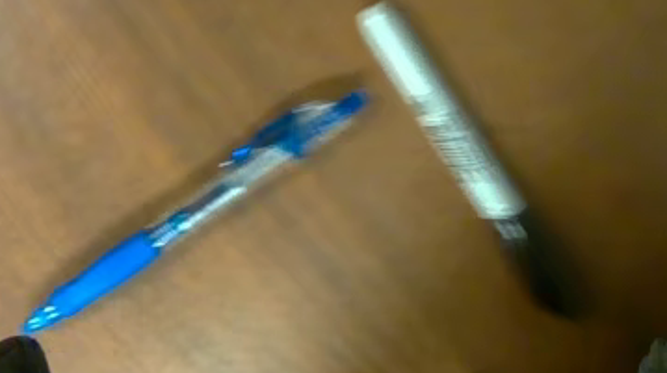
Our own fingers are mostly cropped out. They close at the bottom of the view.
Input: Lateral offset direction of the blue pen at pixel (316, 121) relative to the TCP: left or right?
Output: Left.
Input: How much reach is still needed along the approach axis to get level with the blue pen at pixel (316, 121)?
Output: 12.7 cm.
